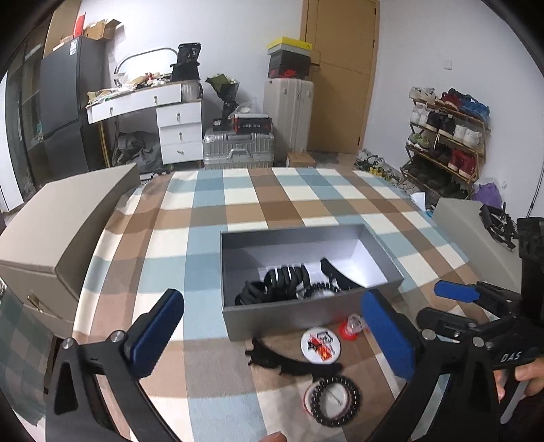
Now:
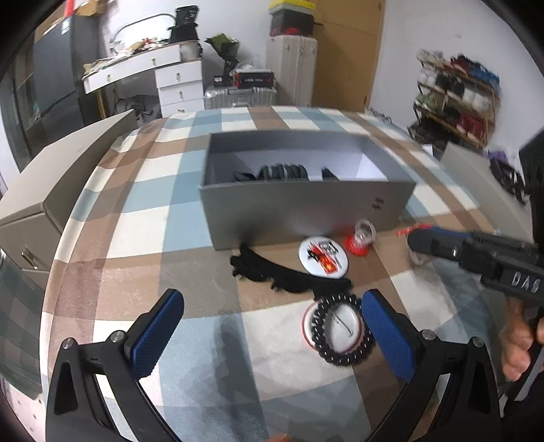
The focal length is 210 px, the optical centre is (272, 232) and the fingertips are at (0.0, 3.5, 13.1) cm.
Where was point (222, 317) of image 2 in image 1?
[241, 396]
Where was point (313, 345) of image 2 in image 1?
[312, 414]
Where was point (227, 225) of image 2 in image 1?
[242, 325]
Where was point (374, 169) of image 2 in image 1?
[368, 255]
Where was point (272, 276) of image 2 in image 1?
[280, 364]
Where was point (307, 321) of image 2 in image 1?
[307, 397]
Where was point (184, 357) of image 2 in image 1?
[210, 429]
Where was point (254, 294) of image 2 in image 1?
[265, 379]
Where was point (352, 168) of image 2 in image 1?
[348, 251]
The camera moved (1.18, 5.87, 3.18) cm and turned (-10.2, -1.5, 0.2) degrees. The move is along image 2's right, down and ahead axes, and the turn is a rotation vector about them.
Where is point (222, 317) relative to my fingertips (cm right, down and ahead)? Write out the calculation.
In image 1: (241, 396)
Lens distortion: too large to triangulate
Depth by eye ~ 13.4 cm
Right of the camera ~ -3.4 cm
Down from the camera ~ 5.9 cm
From the fingertips = (right, down, depth) - fingertips = (-3.4, 5.9, 13.4) - (0.0, 3.5, 13.1) = (-3.4, 2.4, 0.3) cm
Between the fingers? no
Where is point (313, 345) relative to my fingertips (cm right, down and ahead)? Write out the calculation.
In image 1: (312, 414)
Lens distortion: too large to triangulate
Depth by eye ~ 12.1 cm
Right of the camera ~ 2.7 cm
Down from the camera ~ 7.4 cm
From the fingertips = (right, down, depth) - fingertips = (2.7, 7.4, 12.1) - (0.0, 3.5, 13.1) = (2.7, 3.9, -1.0) cm
Between the fingers? no
